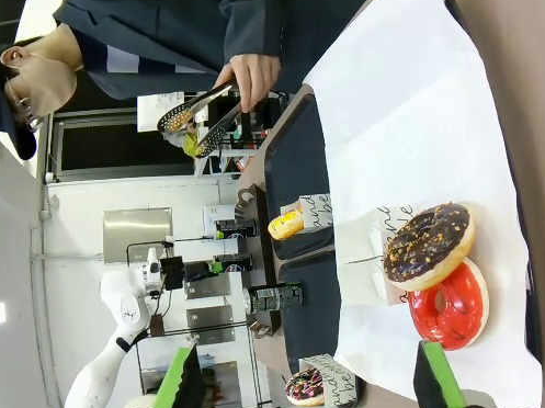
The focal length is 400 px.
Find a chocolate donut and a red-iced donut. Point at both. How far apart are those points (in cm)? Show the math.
Chocolate donut: pixel (427, 239), depth ≈ 32.1 cm
Red-iced donut: pixel (451, 303), depth ≈ 32.6 cm
Gap across the image ≈ 6.1 cm
Depth gap = 32.6 - 32.1 = 0.5 cm
Distance = sqrt(gap across the image^2 + depth gap^2) = sqrt(6.1^2 + 0.5^2) = 6.1 cm
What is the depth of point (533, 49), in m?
0.257
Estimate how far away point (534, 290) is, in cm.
25.9
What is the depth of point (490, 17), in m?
0.291
